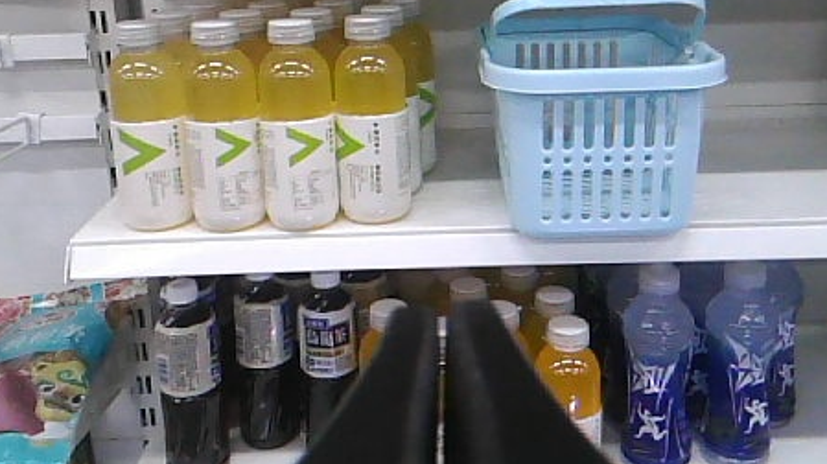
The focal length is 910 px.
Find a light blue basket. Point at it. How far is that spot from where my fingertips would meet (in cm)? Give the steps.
Where the fingertips would meet: at (439, 366), depth: about 12.0 cm
Light blue basket: at (597, 80), depth: about 70.7 cm
Ahead = object depth - fingertip depth = 70.7 - 12.0 = 58.7 cm
Right of the fingertips: about 12.4 cm
Down from the fingertips: about -7.6 cm
Distance = sqrt(ahead^2 + right^2 + down^2) = sqrt(58.7^2 + 12.4^2 + (-7.6)^2) = 60.5 cm
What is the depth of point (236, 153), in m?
0.79
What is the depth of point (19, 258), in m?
1.16
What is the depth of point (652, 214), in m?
0.76
